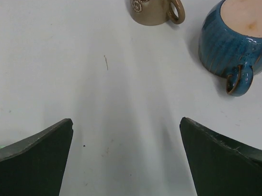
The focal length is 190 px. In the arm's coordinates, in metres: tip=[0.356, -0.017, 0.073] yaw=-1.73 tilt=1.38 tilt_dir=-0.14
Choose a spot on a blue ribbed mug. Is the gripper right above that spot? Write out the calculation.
Blue ribbed mug: at (237, 35)
Going straight down, the gripper lands at: (133, 142)
Error right in the image ≈ 0.108 m
Error up in the image ≈ 0.081 m
Image right, in the arm's axes = (cos(yaw), sin(yaw)) = (cos(-1.73), sin(-1.73)) = (-0.159, -0.987)
Image up, in the arm's axes = (-sin(yaw), cos(yaw)) = (0.987, -0.159)
Move = error right * image right + error up * image up = 0.108 * (-0.159, -0.987) + 0.081 * (0.987, -0.159) = (0.063, -0.119) m
Goal = tip + move = (0.356, -0.017) + (0.063, -0.119) = (0.419, -0.136) m
Length of the move = sqrt(0.063^2 + (-0.119)^2) = 0.135 m
Lined up (within 0.02 m)? 0.135 >= 0.02, so no
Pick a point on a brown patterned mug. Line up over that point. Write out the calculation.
Brown patterned mug: at (154, 4)
Going straight down, the gripper lands at: (133, 142)
Error right in the image ≈ 0.035 m
Error up in the image ≈ 0.172 m
Image right, in the arm's axes = (cos(yaw), sin(yaw)) = (cos(-1.73), sin(-1.73)) = (-0.159, -0.987)
Image up, in the arm's axes = (-sin(yaw), cos(yaw)) = (0.987, -0.159)
Move = error right * image right + error up * image up = 0.035 * (-0.159, -0.987) + 0.172 * (0.987, -0.159) = (0.164, -0.062) m
Goal = tip + move = (0.356, -0.017) + (0.164, -0.062) = (0.520, -0.079) m
Length of the move = sqrt(0.164^2 + (-0.062)^2) = 0.175 m
Lined up before moving (within 0.02 m)? 0.175 >= 0.02, so no
